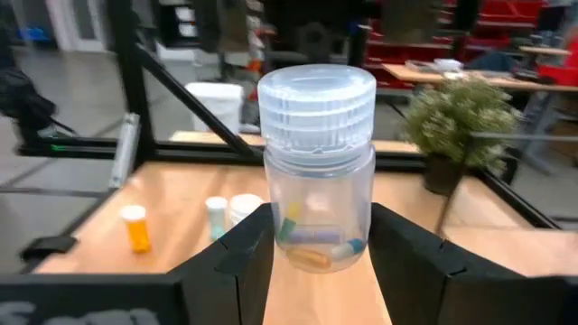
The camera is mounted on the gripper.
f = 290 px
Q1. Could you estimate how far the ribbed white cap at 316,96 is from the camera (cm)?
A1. The camera is 7.5 cm from the ribbed white cap at 316,96.

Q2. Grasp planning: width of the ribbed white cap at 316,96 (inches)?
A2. 1.3 in

